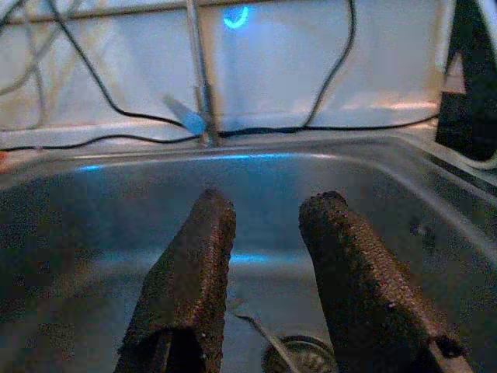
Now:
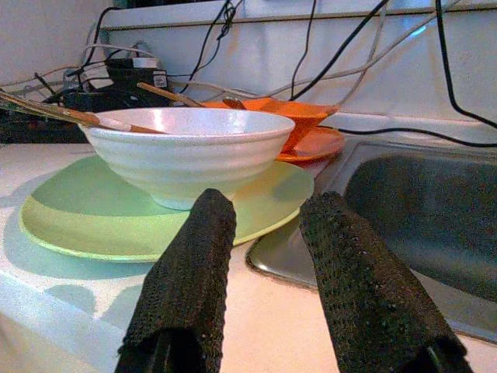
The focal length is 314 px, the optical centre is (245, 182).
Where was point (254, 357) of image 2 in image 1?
out of view
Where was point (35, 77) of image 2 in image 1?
out of view
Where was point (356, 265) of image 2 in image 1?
on the gripper
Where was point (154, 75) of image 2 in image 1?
out of view
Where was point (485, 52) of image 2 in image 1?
[142, 53]
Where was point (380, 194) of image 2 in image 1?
[54, 215]
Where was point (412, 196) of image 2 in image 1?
[101, 208]
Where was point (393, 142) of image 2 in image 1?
[81, 154]
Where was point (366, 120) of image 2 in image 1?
[69, 133]
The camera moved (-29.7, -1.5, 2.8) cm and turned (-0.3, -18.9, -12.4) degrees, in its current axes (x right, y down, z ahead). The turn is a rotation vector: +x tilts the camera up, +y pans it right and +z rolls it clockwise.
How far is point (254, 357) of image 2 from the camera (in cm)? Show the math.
In image 1: out of view, so can't triangulate
Depth by eye: about 12.8 cm
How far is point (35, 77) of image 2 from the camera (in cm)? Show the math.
In image 1: out of view, so can't triangulate
Depth by eye: about 63.2 cm
